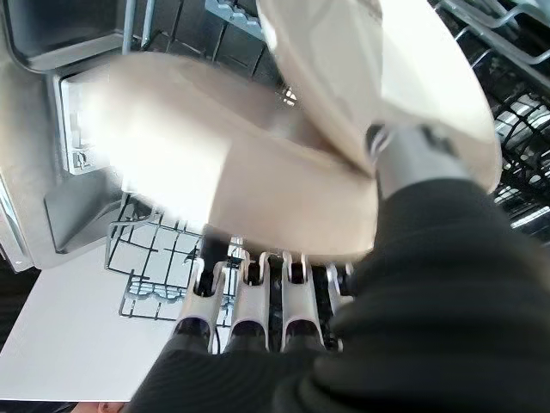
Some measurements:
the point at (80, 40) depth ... 23.3 cm
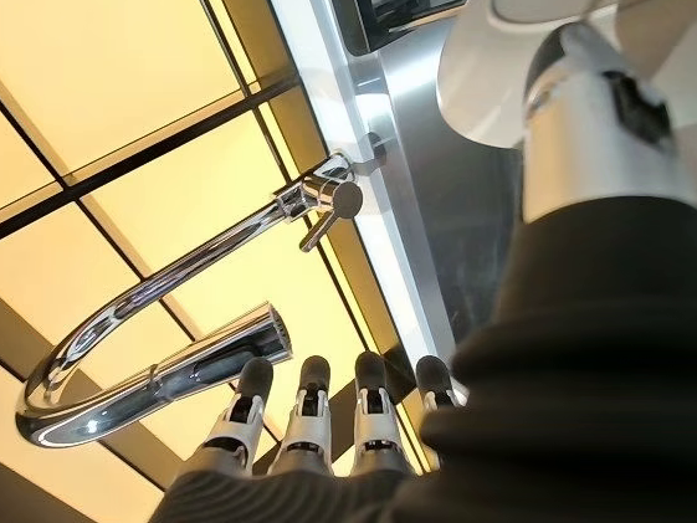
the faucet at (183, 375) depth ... 20.6 cm
